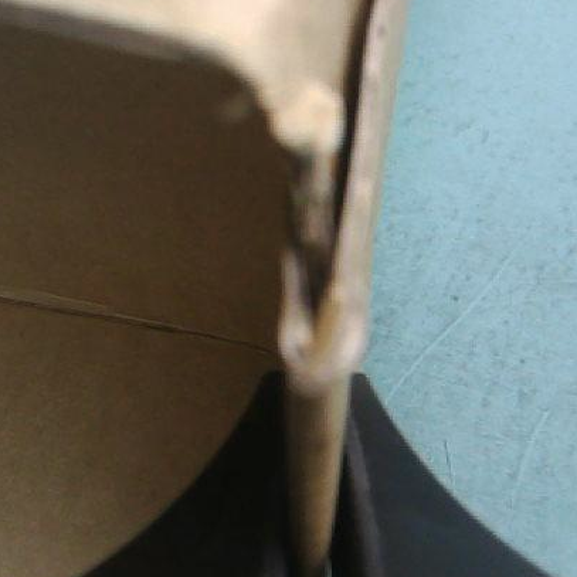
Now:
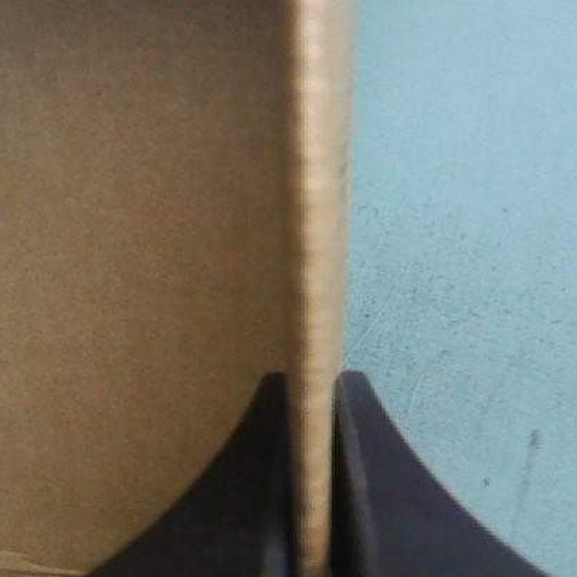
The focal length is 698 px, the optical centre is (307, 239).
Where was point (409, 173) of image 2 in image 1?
[543, 81]
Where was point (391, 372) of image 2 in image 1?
[492, 400]
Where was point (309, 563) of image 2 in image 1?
moved
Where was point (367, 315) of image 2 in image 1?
[457, 297]
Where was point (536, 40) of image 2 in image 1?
out of view
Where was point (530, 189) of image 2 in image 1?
out of view
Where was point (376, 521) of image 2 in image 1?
on the gripper
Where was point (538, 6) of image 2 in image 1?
out of view
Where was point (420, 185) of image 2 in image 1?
[561, 100]
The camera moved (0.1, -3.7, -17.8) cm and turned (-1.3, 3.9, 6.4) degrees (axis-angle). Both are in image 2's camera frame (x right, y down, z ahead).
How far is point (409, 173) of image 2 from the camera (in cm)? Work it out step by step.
Same point in image 1: (543, 81)
Lens distortion: small
With the camera's turn undone = (543, 81) rotated by (1.3, -3.9, -6.4) degrees = (473, 45)
Disparity in y = 45 − 173 = -128 px
Pixels from centre = 45 − 239 = -194 px
Depth = (focal length × move down − pixels from centre × move ahead) / disparity = (698 × (-3.7) − (-194) × (-17.8)) / (-128) = (-2582.6 − 3453.2) / (-128) = -6035.8 / (-128) = 47.2 cm
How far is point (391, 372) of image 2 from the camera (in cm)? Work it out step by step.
Same point in image 1: (492, 400)
Lens distortion: small
With the camera's turn undone = (492, 400) rotated by (1.3, -3.9, -6.4) degrees = (457, 362)
Disparity in x = 457 − 391 = 66 px
Pixels from centre = 457 − 307 = 150 px
Depth = (focal length × move right − pixels from centre × move ahead) / disparity = (698 × 0.1 − 150 × (-17.8)) / 66 = (69.8 − (-2670)) / 66 = 2739.8 / 66 = 41.5 cm
